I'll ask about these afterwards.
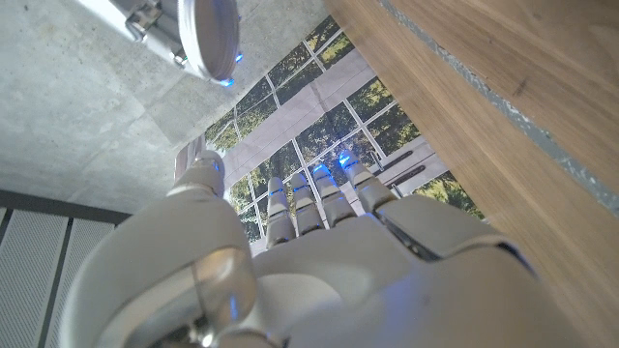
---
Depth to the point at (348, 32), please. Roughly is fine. About 68cm from the camera.
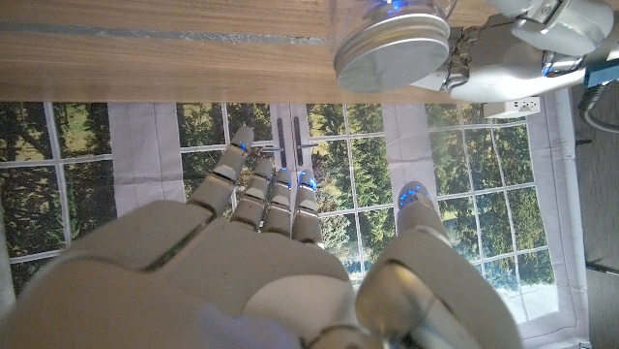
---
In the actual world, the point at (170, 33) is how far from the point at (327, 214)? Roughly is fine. roughly 46cm
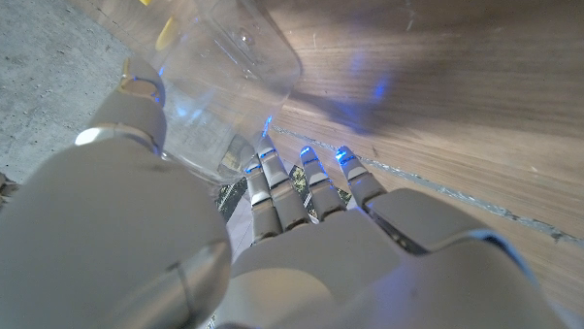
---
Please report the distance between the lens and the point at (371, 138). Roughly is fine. The point at (371, 138) sits about 18cm away.
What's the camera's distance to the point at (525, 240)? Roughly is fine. I'd estimate 17cm.
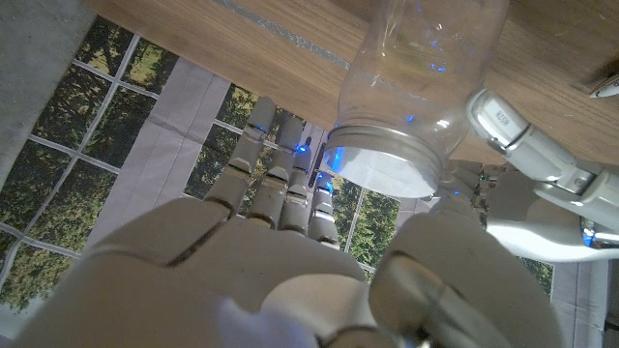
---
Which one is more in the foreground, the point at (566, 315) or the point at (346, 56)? The point at (346, 56) sits closer.
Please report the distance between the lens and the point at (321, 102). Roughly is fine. About 49cm from the camera.
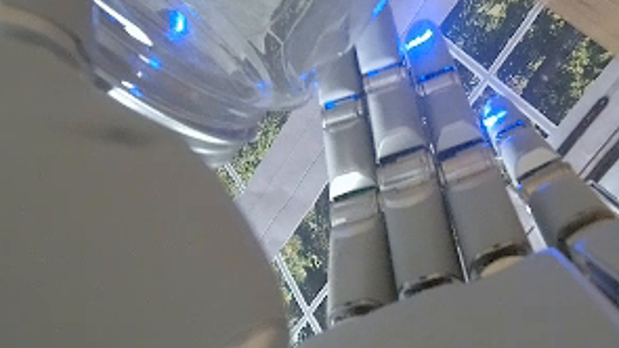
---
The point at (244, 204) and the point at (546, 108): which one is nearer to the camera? It's the point at (546, 108).
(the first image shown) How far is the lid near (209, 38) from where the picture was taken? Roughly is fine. It's roughly 20cm from the lens.
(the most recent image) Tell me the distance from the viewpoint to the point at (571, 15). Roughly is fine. 45cm or so.
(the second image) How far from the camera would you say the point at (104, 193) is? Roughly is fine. The depth is 51cm.
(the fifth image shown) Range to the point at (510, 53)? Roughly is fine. 53cm or so.
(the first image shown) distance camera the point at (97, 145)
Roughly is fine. 95cm, roughly.
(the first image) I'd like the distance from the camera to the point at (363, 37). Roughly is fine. I'd estimate 55cm.
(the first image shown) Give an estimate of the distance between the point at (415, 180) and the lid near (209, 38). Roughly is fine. It comes to 45cm.
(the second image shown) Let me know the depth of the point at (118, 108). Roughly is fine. It's 51cm away.
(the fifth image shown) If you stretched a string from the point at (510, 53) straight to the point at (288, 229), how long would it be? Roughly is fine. Estimated: 40cm.
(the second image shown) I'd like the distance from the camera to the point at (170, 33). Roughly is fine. I'd estimate 30cm.
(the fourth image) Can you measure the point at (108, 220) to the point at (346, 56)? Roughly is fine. Somewhere around 61cm.
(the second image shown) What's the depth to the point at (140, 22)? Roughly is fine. Somewhere near 28cm.
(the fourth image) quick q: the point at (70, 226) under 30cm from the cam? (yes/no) no
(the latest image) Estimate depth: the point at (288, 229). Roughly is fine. It's 74cm away.
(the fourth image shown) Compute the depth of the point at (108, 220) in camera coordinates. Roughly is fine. The point at (108, 220) sits about 50cm away.
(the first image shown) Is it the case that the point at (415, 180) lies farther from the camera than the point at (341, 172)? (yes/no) no
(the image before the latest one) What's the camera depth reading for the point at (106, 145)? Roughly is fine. I'd estimate 53cm.
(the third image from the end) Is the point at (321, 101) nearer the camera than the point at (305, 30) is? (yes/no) no
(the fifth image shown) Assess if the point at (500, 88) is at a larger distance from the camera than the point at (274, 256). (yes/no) no
